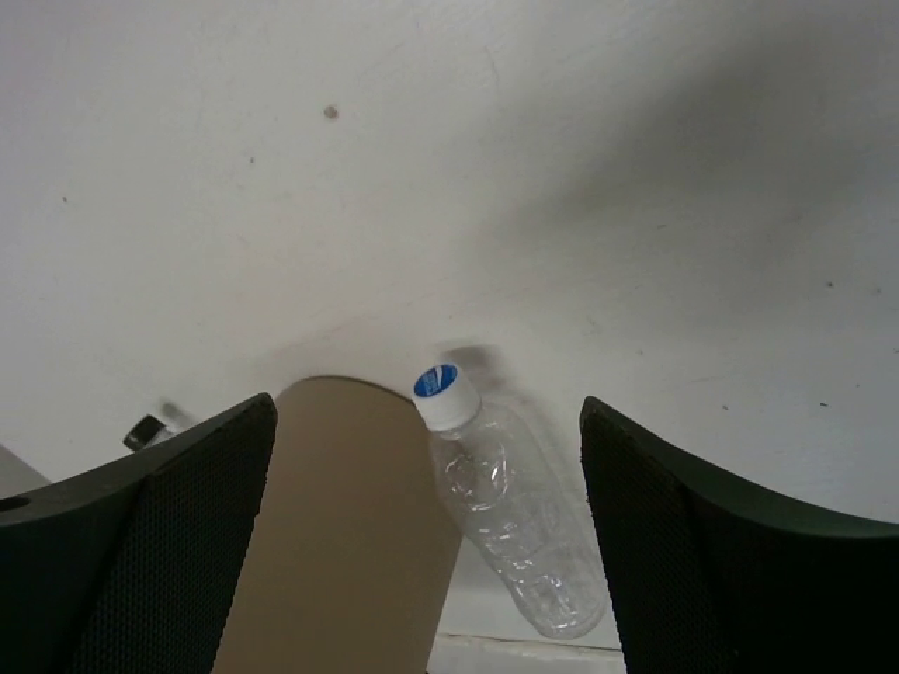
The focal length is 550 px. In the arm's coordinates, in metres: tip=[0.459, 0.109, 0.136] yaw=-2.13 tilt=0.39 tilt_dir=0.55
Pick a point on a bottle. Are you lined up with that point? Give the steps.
Bottle: at (497, 487)
Where the gripper would land: (535, 206)
Error right in the picture ~ 0.006 m (as if seen from straight overhead; perspective puts the point's pixel left of the landing spot)
Error up in the picture ~ -0.151 m
Picture right, in the arm's axes = (cos(yaw), sin(yaw)) = (cos(-2.13), sin(-2.13)) = (-0.531, -0.848)
Picture up, in the arm's axes = (-sin(yaw), cos(yaw)) = (0.848, -0.531)
Move = error right * picture right + error up * picture up = 0.006 * (-0.531, -0.848) + (-0.151) * (0.848, -0.531) = (-0.131, 0.075) m
Goal = tip + move = (0.459, 0.109) + (-0.131, 0.075) = (0.328, 0.184) m
Length of the move = sqrt((-0.131)**2 + 0.075**2) = 0.151 m
Lined up (within 0.02 m)? 0.151 >= 0.02, so no
